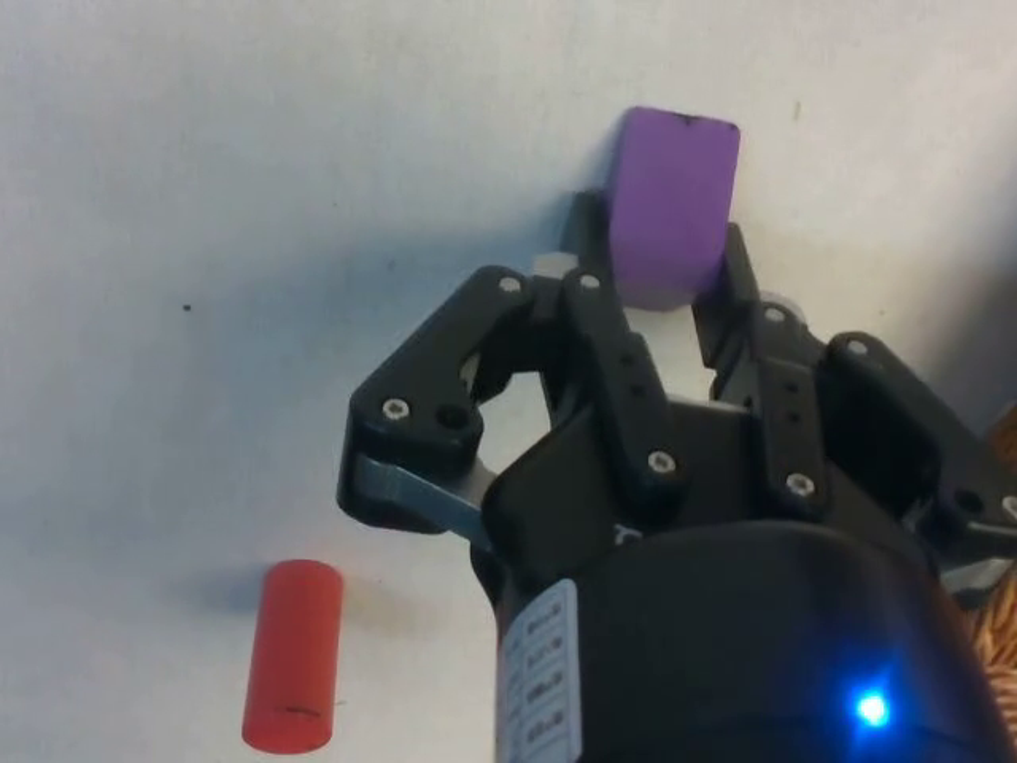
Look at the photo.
Q: I'd like to know the width of the block. Give it in cm. Use a full sentence.
A: Side to side, the width of the block is about 2.9 cm.
Q: What distance is the block from the camera at, in cm? Use a full sentence.
A: The block lies at roughly 23.9 cm from the camera.
Q: How long is the block from one end to the other, in cm? Use a full sentence.
A: The object referred to as the block is roughly 5.4 cm long.
